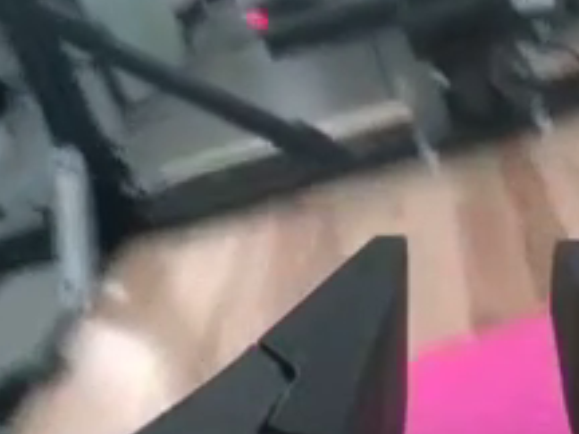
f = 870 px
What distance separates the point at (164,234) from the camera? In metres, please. 0.856 metres
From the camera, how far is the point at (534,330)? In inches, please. 15.9 inches
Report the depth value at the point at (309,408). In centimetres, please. 6.6 centimetres
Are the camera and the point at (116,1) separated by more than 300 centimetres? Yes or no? yes
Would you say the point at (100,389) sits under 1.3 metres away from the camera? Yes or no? yes
